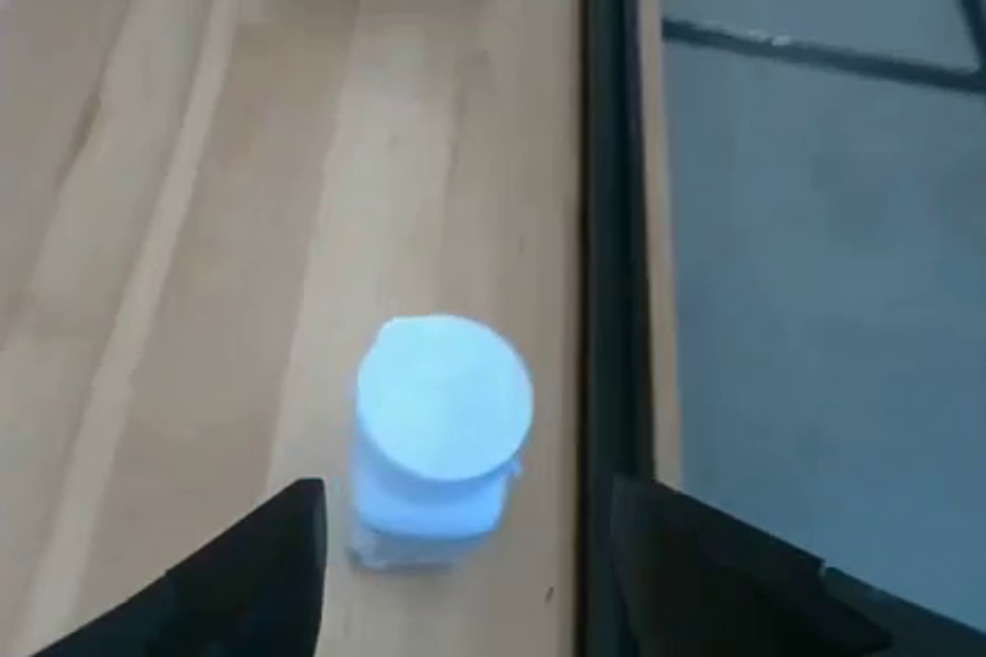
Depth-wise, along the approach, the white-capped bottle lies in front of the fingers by 46 millimetres.
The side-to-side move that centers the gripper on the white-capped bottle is 5 millimetres left.
